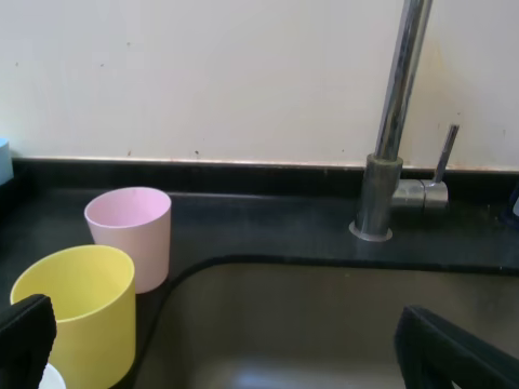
[request] Which side of the pink cup located at column 130, row 235 is the midpoint between the tap located at column 393, row 119 and the pink cup located at column 130, row 235, right or left?
Options: right | left
[reply] right
[request] Suppose the tap located at column 393, row 119 gets towed away from the pink cup located at column 130, row 235. Which side of the tap located at column 393, row 119 is at the front, right or left?
Options: left | right
[reply] right
